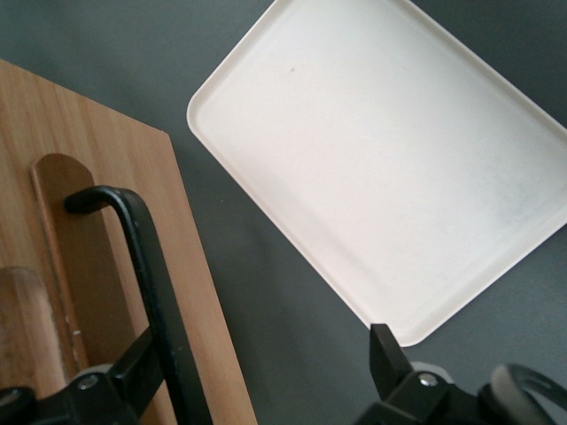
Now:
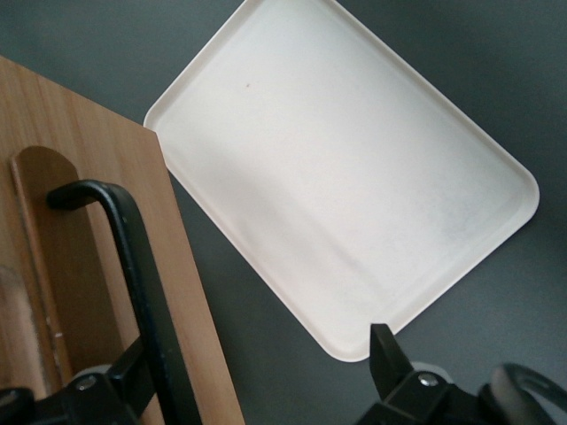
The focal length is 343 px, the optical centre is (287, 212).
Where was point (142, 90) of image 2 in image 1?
[184, 77]
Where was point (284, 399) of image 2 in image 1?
[332, 384]
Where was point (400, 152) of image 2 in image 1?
[452, 135]
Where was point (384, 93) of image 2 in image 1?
[435, 74]
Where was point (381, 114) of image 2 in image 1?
[432, 96]
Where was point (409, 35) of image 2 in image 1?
[462, 14]
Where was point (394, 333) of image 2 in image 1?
[445, 320]
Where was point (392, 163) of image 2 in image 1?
[443, 146]
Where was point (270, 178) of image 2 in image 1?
[317, 163]
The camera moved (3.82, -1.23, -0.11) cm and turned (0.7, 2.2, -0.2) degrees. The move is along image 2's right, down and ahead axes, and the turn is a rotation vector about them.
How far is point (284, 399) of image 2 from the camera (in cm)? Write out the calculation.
Match in image 1: (332, 384)
Lens distortion: small
Without the rotation = (332, 384) rotated by (-0.7, -2.2, 0.2) degrees = (318, 389)
Disparity in x = 318 - 284 = 34 px
Pixels from centre = 318 - 287 = 31 px
Depth = (focal length * move right - pixels from centre * move ahead) / disparity = (343 * 3.82 - 31 * (-0.11)) / 34 = (1310.26 - (-3.41)) / 34 = 1313.67 / 34 = 38.6 cm
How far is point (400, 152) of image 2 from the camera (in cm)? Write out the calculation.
Match in image 1: (452, 135)
Lens distortion: small
Without the rotation = (452, 135) rotated by (-0.7, -2.2, 0.2) degrees = (436, 141)
Disparity in x = 436 - 400 = 36 px
Pixels from centre = 436 - 287 = 149 px
Depth = (focal length * move right - pixels from centre * move ahead) / disparity = (343 * 3.82 - 149 * (-0.11)) / 36 = (1310.26 - (-16.39)) / 36 = 1326.65 / 36 = 36.9 cm
